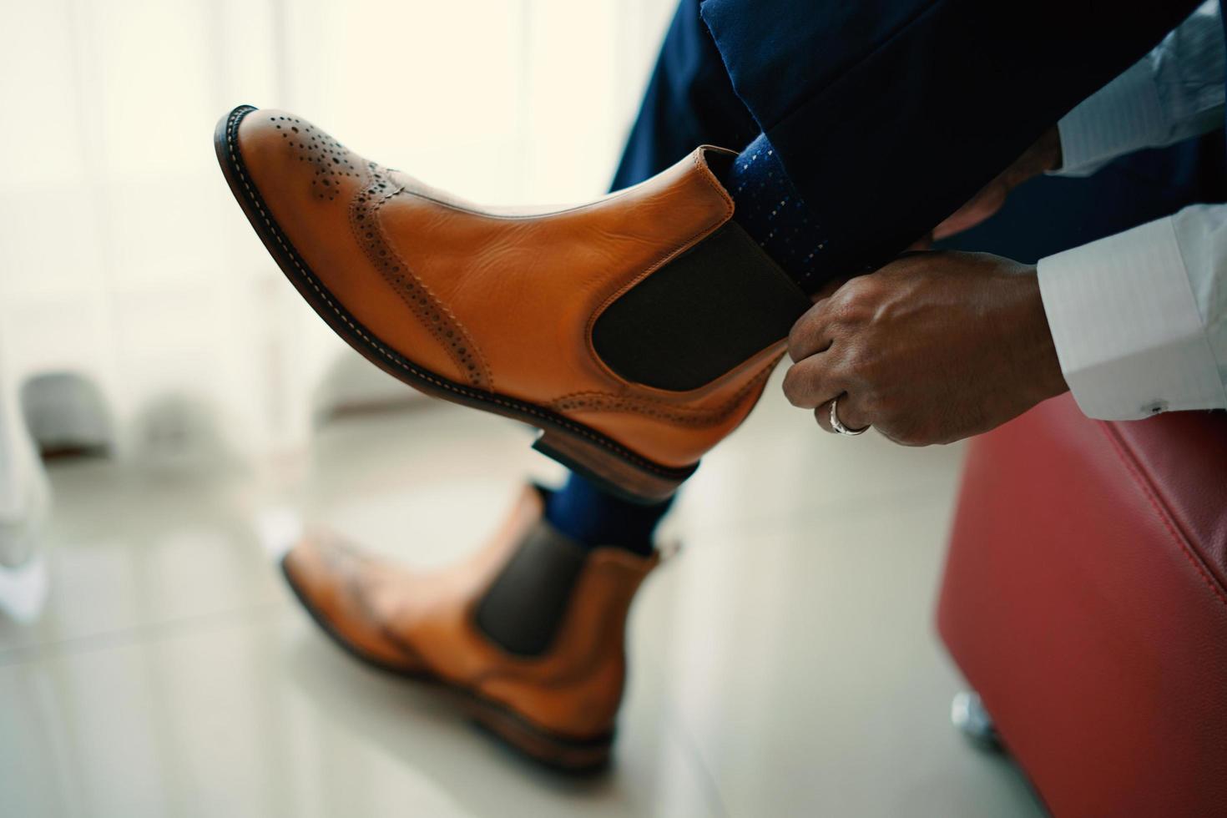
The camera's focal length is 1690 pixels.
Of the navy patterned sock seen at (775, 214) and pixel (376, 77), the shallower in depth is the navy patterned sock seen at (775, 214).
The image puts the brown leather shoe seen at (529, 297) at a depth of 81 centimeters.
In this image, the depth of pixel (279, 201) is roughly 78 centimeters.
Of pixel (522, 295) and pixel (73, 345), the more remote from the camera is pixel (73, 345).
The Euclidean distance from the brown leather shoe seen at (529, 297) to the navy patterned sock seen at (775, 214) measures 12 centimeters.
Taking depth into account, pixel (279, 201) and pixel (376, 77) are 39 centimeters apart.
